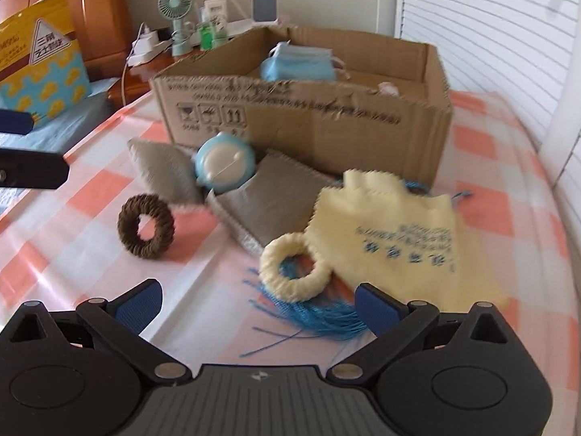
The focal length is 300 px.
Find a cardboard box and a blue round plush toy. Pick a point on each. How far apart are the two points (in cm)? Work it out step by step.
Cardboard box: at (310, 127), depth ≈ 21.1 cm
Blue round plush toy: at (224, 168), depth ≈ 20.7 cm
Offset in the image plane ≈ 6.9 cm
Depth offset = 21.1 - 20.7 = 0.4 cm
Total distance = √(offset in the image plane² + depth offset²) = √(6.9² + 0.4²) = 6.9 cm
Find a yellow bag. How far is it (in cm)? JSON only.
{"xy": [38, 59], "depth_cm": 50.2}
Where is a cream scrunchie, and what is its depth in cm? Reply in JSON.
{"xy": [295, 266], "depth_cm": 17.5}
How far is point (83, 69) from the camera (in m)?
0.627
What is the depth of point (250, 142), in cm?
24.6
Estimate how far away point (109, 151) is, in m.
0.305
